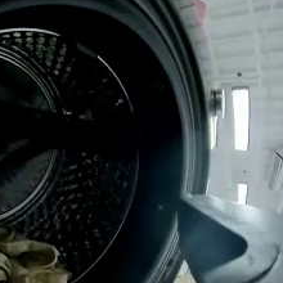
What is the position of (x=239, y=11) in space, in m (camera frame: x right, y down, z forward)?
(1.059, -1.215, 1.669)

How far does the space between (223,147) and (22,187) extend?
3487 millimetres

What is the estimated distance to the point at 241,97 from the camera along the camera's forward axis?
2227 millimetres

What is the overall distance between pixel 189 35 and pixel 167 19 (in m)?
0.052

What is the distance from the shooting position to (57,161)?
0.565m

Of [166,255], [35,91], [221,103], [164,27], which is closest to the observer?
[164,27]

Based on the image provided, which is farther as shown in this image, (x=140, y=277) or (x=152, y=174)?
(x=152, y=174)

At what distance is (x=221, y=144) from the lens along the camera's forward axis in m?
3.454

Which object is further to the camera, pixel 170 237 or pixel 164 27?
pixel 170 237

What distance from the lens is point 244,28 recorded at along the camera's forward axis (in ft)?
5.964

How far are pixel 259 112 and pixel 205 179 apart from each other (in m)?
2.761

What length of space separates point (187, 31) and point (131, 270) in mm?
357

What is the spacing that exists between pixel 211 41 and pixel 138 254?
2353 mm

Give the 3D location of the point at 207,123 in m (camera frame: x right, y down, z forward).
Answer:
(0.113, -0.027, 0.340)

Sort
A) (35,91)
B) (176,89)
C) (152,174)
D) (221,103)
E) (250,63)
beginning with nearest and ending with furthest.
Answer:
1. (176,89)
2. (152,174)
3. (221,103)
4. (35,91)
5. (250,63)

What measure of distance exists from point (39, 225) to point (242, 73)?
2.580m

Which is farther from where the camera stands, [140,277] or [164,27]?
[140,277]

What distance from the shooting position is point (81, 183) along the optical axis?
1.627ft

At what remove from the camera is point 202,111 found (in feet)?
1.063

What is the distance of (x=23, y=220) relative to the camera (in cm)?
49.1

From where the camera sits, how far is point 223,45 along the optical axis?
2.084 metres

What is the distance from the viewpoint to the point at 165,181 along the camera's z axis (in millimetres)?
321

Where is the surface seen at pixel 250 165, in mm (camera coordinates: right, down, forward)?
(2092, 493, 3780)
